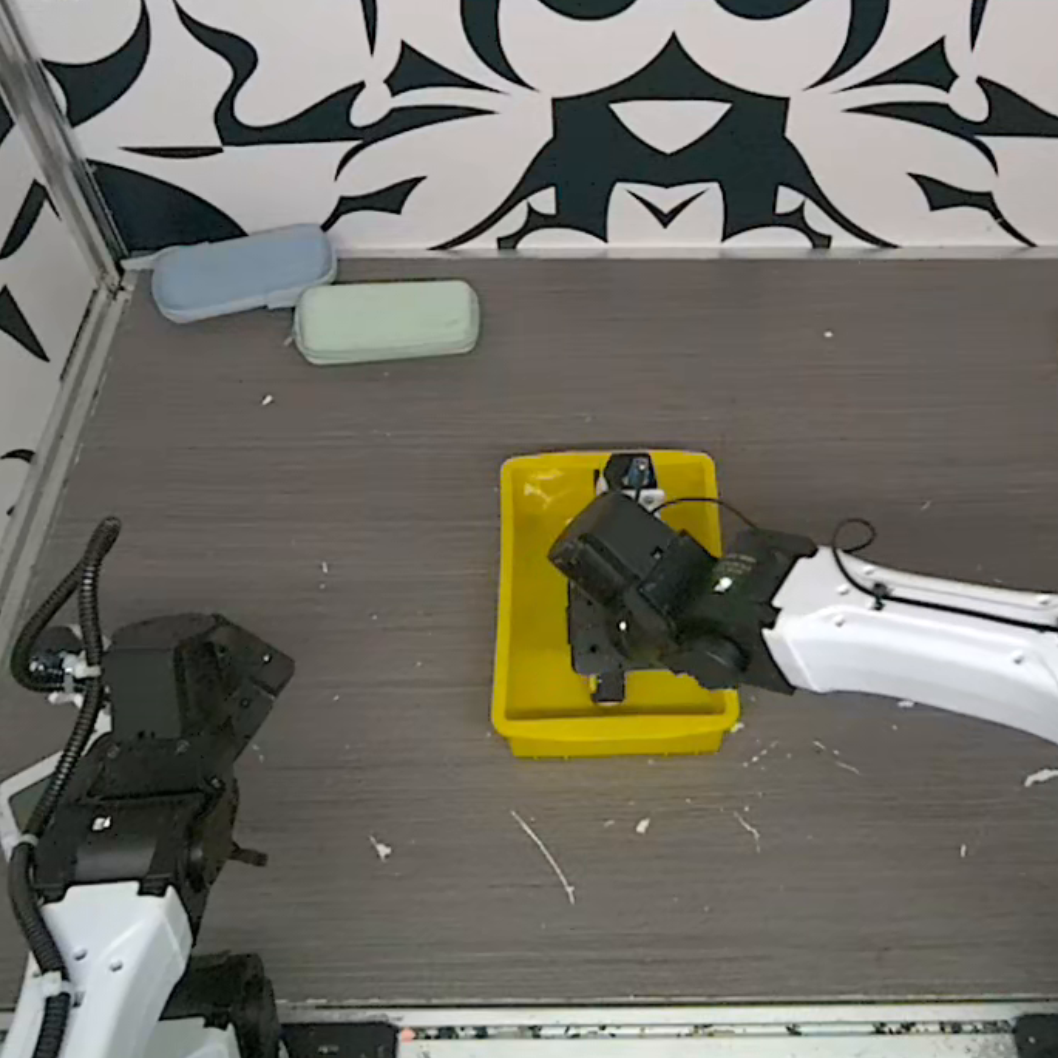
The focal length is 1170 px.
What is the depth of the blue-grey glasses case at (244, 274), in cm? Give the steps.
True span ~ 17.8 cm
Edges: (154, 287), (333, 260)
Apparent span = sqrt((333 - 154)**2 + (287 - 260)**2) = 181 px
Depth = focal length * true span / apparent span = 1170 * 17.8 / 181 = 115.1 cm
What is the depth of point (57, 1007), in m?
0.505
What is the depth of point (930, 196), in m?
1.233
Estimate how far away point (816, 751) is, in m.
0.903
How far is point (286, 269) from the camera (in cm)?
118.2
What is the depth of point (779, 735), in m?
0.907
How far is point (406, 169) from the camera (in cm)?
119.7
